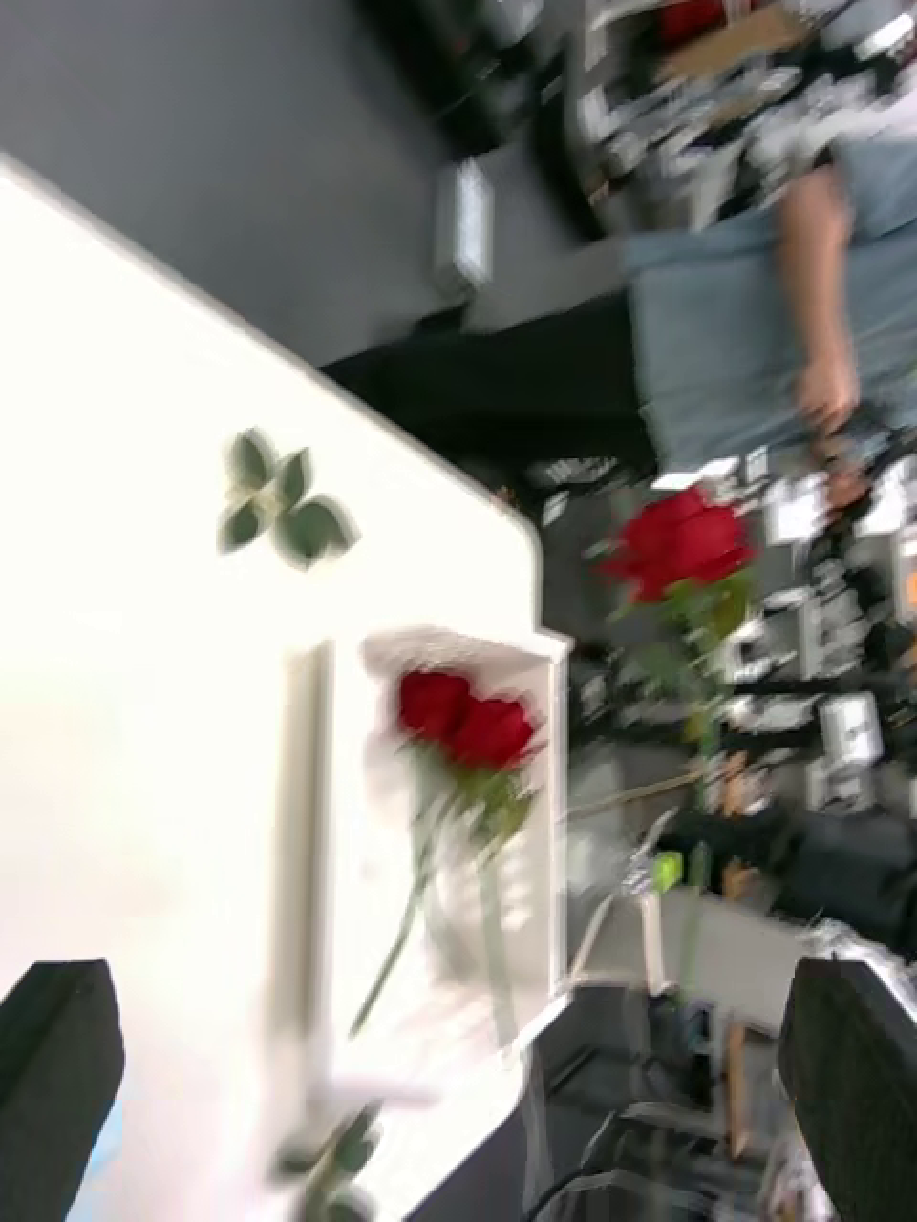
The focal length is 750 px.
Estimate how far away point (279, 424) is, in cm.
59.3
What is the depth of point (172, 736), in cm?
48.4
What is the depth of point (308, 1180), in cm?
56.3
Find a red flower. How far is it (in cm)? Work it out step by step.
Position in the image: (430, 707)
Edge pixels: (434, 671), (434, 741)
Apparent size = 741 - 671 = 70 px
Actual size ≈ 6.3 cm
Depth = focal length * actual size / apparent size = 750 * 6.3 / 70 = 67.5 cm
